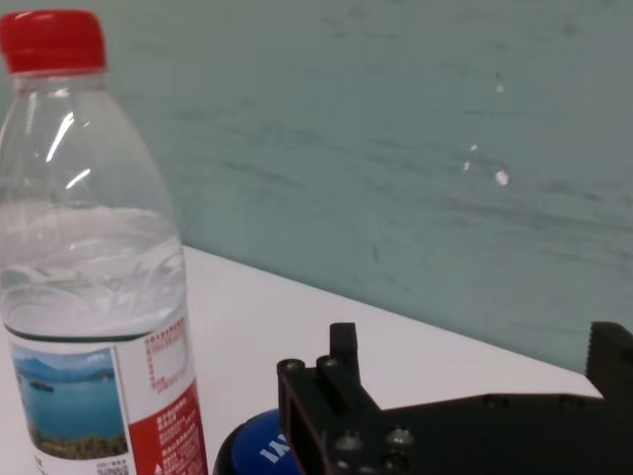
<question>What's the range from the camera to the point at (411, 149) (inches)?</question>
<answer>Roughly 17.7 in.</answer>
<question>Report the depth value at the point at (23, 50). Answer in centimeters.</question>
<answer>Roughly 19.3 cm.</answer>
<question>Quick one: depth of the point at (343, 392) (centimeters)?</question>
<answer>Roughly 13.4 cm.</answer>
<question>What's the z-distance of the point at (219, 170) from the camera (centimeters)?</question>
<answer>Roughly 61.6 cm.</answer>
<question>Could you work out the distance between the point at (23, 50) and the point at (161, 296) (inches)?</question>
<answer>Roughly 3.5 in.</answer>
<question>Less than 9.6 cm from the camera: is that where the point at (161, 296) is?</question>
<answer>No.</answer>
